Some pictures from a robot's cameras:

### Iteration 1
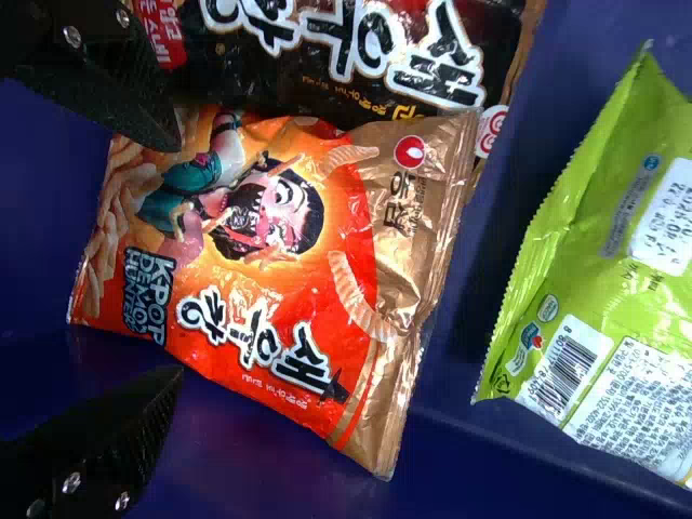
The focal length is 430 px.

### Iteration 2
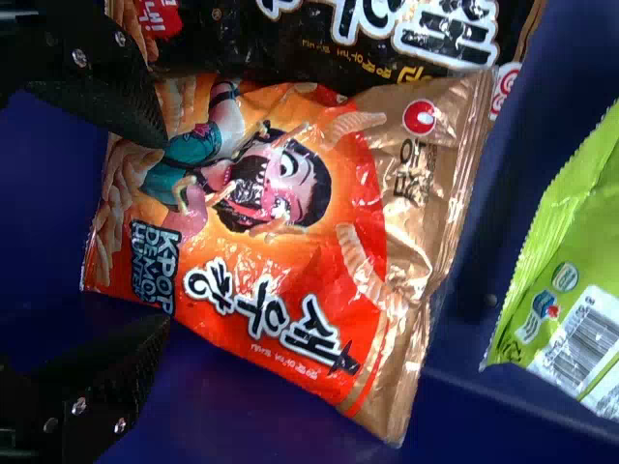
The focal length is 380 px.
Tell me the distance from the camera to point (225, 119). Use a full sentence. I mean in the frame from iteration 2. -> The estimated depth of point (225, 119) from the camera is 0.198 m.
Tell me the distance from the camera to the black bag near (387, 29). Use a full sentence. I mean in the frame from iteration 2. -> The photo places the black bag near (387, 29) at a depth of 0.161 m.
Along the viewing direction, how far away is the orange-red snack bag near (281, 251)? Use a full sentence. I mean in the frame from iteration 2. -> The camera sees the orange-red snack bag near (281, 251) at a depth of 0.181 m.
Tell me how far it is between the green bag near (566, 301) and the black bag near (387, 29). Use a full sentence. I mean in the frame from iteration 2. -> The distance separating the green bag near (566, 301) and the black bag near (387, 29) is roughly 0.140 m.
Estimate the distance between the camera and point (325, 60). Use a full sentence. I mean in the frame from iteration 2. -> Relative to the camera, point (325, 60) sits at a depth of 0.178 m.
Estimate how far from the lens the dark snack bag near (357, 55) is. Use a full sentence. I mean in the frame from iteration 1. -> From the lens, the dark snack bag near (357, 55) is about 0.192 m away.
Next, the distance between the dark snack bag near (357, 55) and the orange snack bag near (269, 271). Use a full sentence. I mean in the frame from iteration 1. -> Measured point to point, the dark snack bag near (357, 55) and the orange snack bag near (269, 271) are 0.108 m apart.
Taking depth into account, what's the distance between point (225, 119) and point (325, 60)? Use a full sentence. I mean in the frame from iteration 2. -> Point (225, 119) and point (325, 60) are 0.059 m apart.
